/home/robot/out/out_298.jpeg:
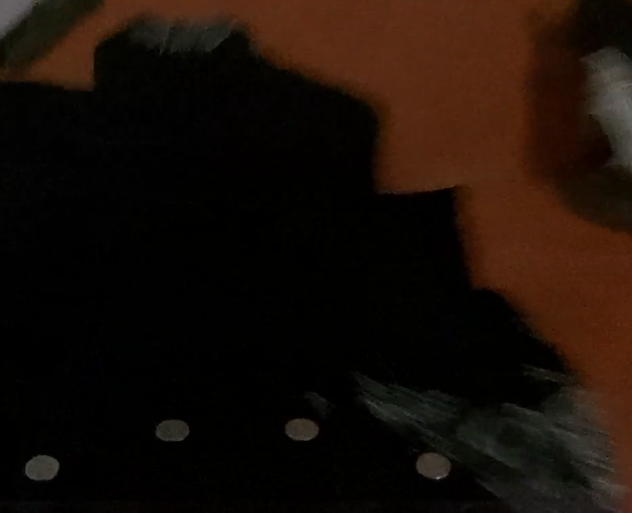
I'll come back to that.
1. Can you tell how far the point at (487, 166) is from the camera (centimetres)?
23.1
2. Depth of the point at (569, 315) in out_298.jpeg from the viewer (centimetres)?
18.0
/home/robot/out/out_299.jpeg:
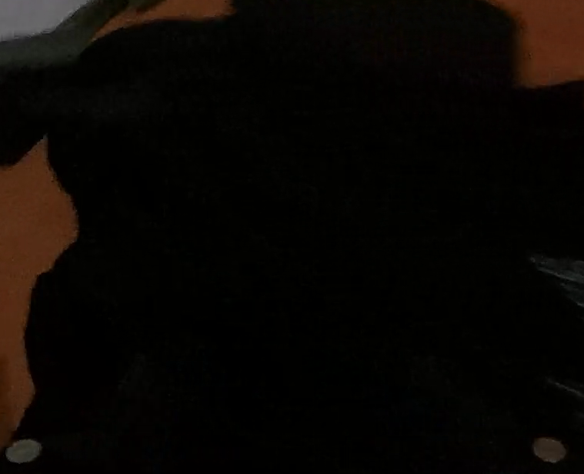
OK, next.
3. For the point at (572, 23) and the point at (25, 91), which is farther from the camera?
point at (25, 91)
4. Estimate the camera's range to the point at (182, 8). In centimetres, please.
47.4
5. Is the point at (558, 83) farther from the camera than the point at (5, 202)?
No
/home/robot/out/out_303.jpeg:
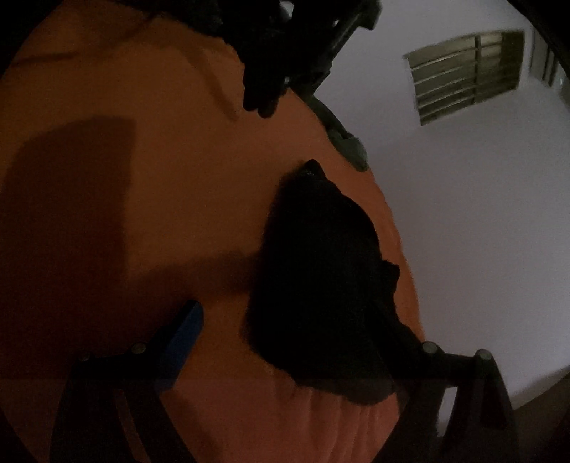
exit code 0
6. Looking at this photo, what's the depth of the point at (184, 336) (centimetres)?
8.9
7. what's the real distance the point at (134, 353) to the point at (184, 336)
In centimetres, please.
2.9
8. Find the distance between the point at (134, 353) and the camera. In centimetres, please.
6.2
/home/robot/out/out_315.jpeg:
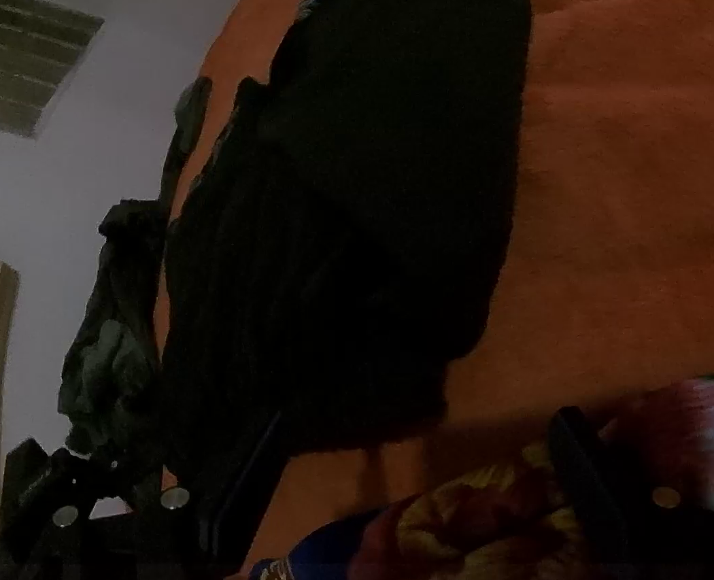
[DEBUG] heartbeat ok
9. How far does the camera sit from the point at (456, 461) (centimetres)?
16.6
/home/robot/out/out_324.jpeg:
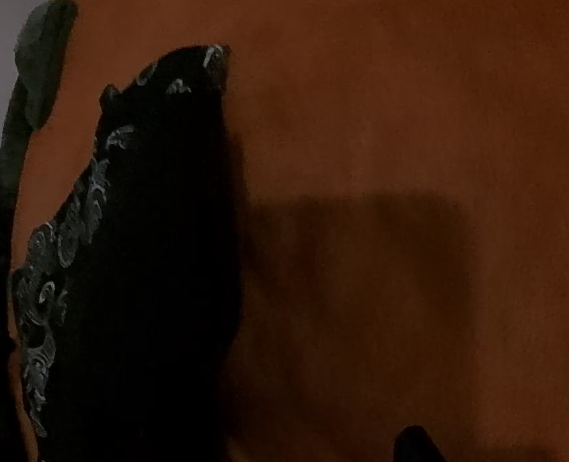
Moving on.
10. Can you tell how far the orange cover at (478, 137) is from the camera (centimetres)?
13.6
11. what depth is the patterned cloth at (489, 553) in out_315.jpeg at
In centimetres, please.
10.8
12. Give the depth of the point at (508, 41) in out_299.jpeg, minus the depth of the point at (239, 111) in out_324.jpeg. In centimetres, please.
4.4
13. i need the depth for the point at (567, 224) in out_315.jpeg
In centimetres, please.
14.2
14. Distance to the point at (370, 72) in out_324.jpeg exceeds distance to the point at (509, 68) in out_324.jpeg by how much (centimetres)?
4.1
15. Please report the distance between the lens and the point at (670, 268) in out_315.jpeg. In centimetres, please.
10.8
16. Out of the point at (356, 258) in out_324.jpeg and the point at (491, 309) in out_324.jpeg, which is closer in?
point at (491, 309) in out_324.jpeg
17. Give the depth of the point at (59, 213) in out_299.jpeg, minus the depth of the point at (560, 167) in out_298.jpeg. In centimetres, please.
13.9
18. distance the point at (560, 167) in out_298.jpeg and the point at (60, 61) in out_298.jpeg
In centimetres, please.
47.3
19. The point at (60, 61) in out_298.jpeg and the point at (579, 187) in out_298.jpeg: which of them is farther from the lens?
point at (60, 61) in out_298.jpeg
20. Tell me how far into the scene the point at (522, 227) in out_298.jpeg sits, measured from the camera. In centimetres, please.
20.8
